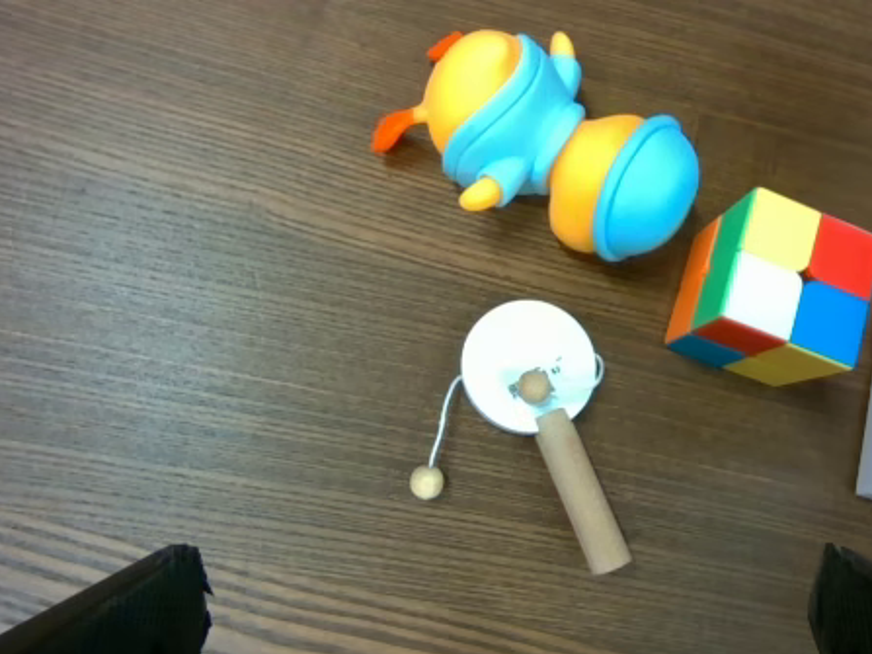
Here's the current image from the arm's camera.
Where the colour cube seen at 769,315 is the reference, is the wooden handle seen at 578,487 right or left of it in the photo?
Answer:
Left
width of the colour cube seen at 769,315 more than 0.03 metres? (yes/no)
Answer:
Yes
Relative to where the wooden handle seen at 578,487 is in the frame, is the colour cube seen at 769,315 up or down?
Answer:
Up
